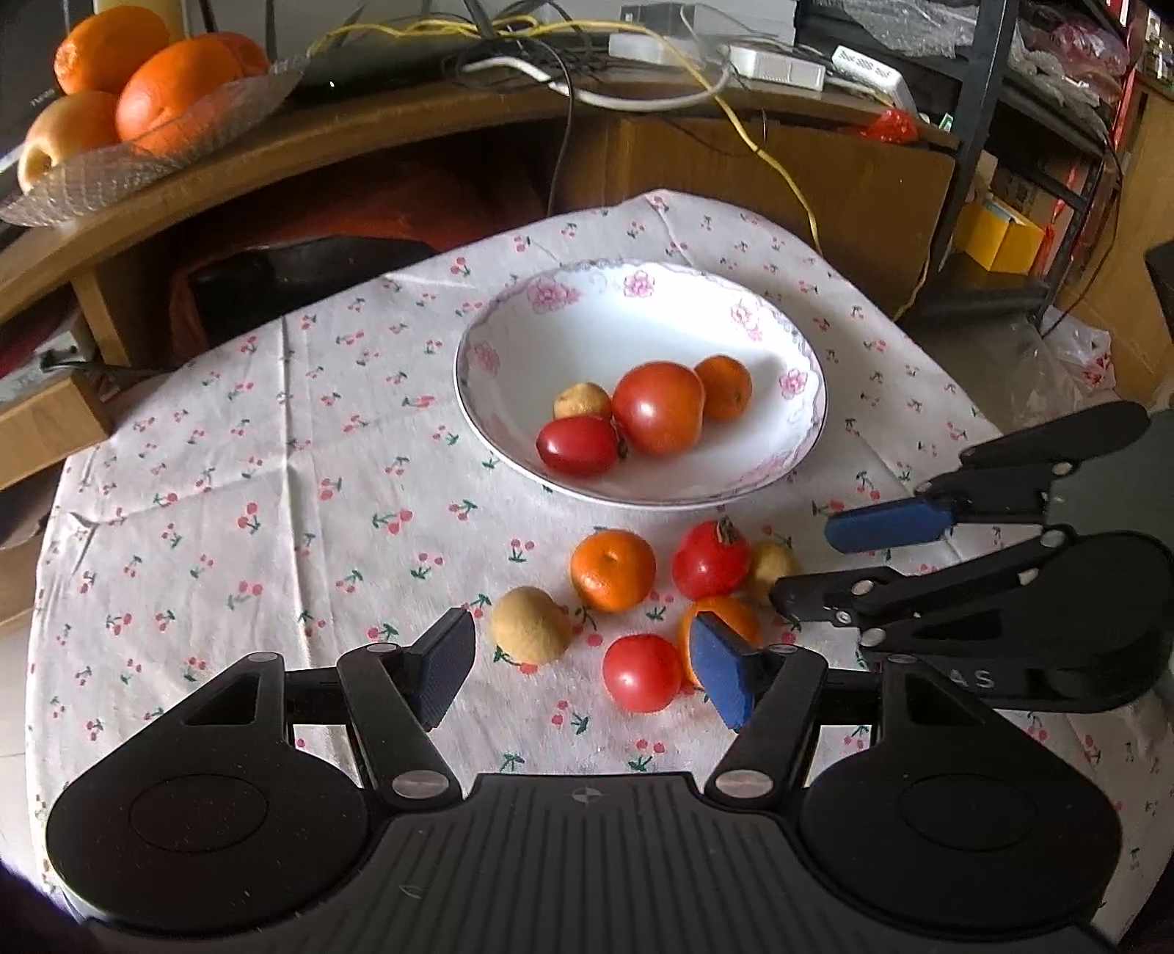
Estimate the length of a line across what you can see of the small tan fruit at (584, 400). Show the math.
Real size ≈ 2.6 cm
Endpoints: (554, 400), (610, 401)
Apparent size = √((610 − 554)² + (401 − 400)²) = 56 px
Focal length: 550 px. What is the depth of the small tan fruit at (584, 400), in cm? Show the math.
Distance from the camera = focal length × real size / apparent size = 550 × 2.6 / 56 = 25.5 cm
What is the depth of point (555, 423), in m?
0.23
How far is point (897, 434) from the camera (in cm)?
27.4
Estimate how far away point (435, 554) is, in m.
0.23
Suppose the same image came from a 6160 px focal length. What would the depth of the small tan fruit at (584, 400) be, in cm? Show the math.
Distance from the camera = focal length × real size / apparent size = 6160 × 2.6 / 56 = 286.0 cm
